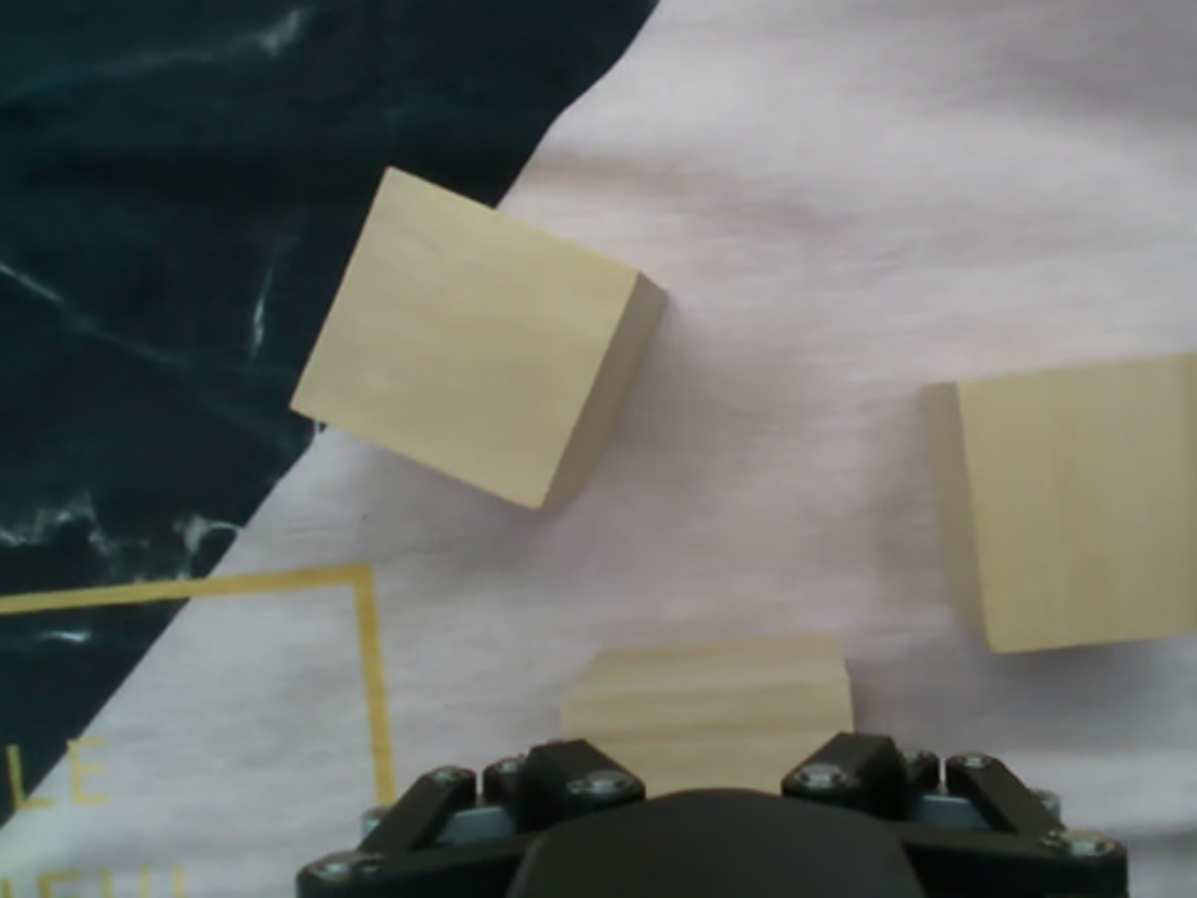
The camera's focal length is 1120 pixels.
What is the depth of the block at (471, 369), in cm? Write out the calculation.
Real size ≈ 5.7 cm
Edge pixels: (431, 466), (531, 226)
Size in the image = √((531 - 431)² + (466 - 226)²) = 260 px
Depth = focal length · real size / size in the image = 1120 · 5.7 / 260 = 24.6 cm
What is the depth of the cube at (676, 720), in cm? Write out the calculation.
Real size ≈ 5.5 cm
Edge pixels: (564, 728), (850, 710)
Size in the image = √((850 - 564)² + (728 - 710)²) = 287 px
Depth = focal length · real size / size in the image = 1120 · 5.5 / 287 = 21.5 cm
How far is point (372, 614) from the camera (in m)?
0.311
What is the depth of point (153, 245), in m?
0.310
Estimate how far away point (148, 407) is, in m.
0.312
